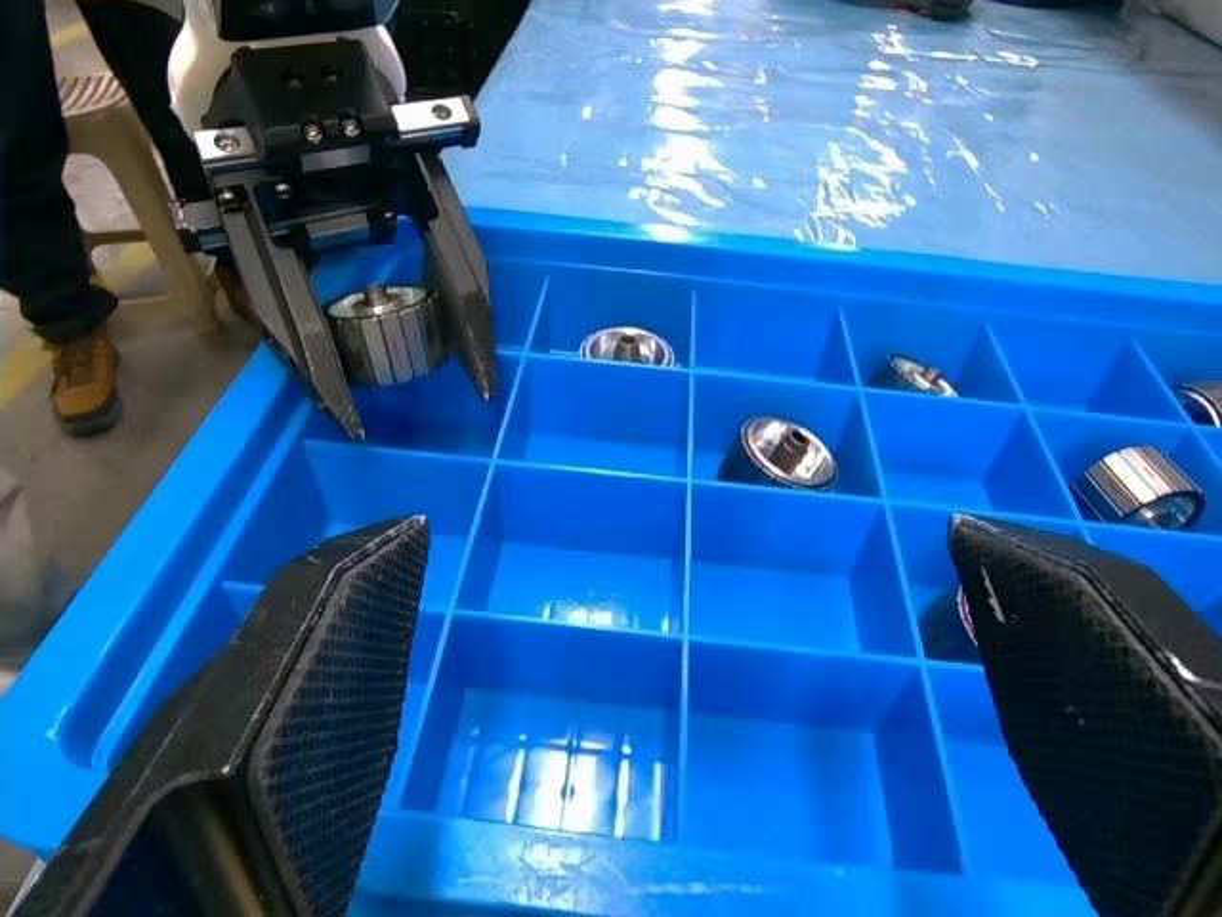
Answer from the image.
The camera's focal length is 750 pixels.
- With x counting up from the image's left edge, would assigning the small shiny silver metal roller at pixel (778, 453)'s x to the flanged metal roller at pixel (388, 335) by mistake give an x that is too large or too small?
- too large
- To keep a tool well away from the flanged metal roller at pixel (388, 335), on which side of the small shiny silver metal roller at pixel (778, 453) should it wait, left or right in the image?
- right
